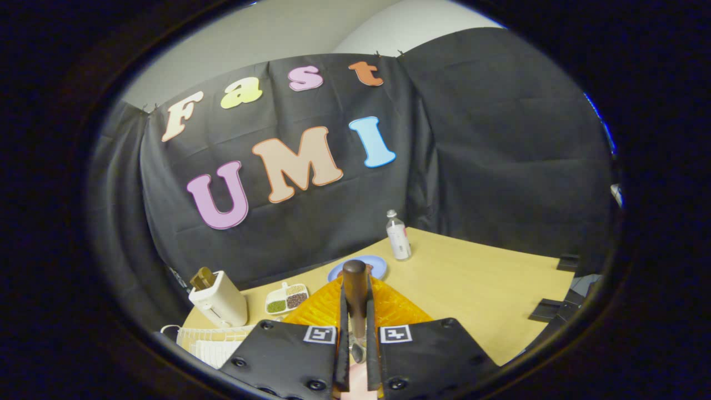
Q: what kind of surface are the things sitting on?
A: a light wood-coloured tabletop
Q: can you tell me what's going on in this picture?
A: a black gripper is holding a dark, rounded object over a table with a bottle, a blue plate, a white toaster and a sectioned dish, in front of a black curtain with colourful letters on it.
Q: From the camera, how far is the wooden table located at 477,294? [cm] No need to be exact. Just the number.
A: 32
Q: Please report the distance between the lens and point 479,93. [cm] No need to be exact. Just the number.
A: 62
Q: From where the camera sits, does the pale blue plate located at 379,267 lie nearer than the white toaster located at 221,299?
A: No.
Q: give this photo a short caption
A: gripper's view of a tabletop setup
